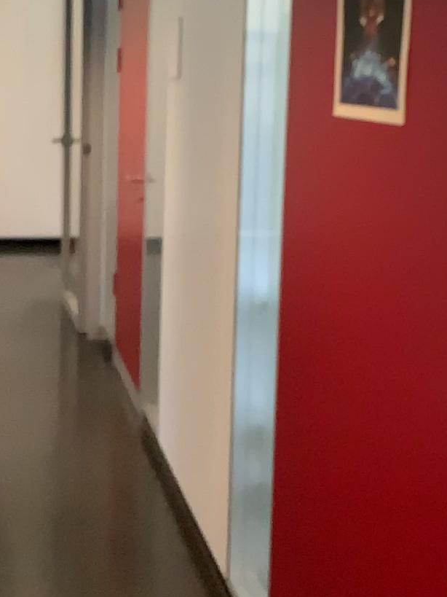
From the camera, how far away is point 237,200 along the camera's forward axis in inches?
126

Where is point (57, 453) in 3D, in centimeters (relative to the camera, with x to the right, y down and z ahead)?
(-67, 62, 471)

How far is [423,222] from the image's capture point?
194 cm

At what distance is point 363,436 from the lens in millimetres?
2247

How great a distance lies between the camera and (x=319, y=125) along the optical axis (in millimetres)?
2417

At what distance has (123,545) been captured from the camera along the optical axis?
152 inches

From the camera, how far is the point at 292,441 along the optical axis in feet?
8.74

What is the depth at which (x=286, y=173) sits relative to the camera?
2.60 meters

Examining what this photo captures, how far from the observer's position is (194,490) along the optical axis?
360cm

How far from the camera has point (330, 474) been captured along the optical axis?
243 cm
